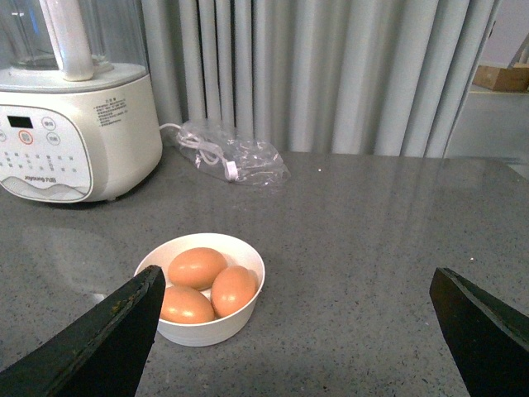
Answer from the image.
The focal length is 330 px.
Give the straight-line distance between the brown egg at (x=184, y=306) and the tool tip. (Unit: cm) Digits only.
19.7

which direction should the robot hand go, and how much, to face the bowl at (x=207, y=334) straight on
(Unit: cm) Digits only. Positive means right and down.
(-5.5, 15.5)

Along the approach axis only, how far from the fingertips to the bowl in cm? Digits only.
10.0

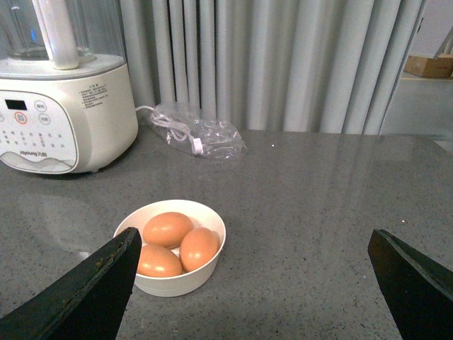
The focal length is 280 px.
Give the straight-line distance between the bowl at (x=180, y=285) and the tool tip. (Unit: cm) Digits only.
19.2

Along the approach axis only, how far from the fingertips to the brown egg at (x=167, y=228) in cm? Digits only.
16.8

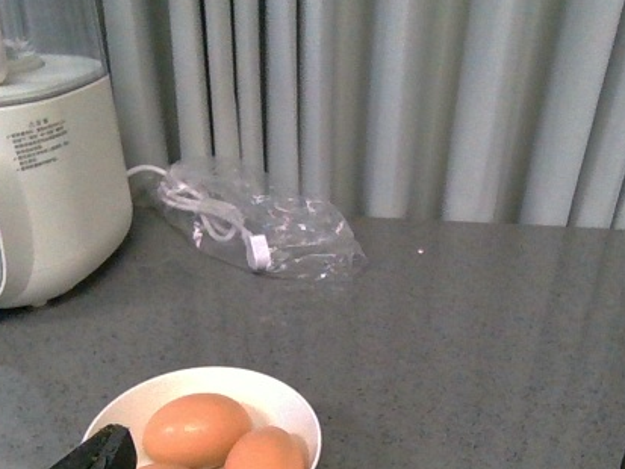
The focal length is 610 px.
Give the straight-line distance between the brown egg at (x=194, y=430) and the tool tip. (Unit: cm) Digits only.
23.1

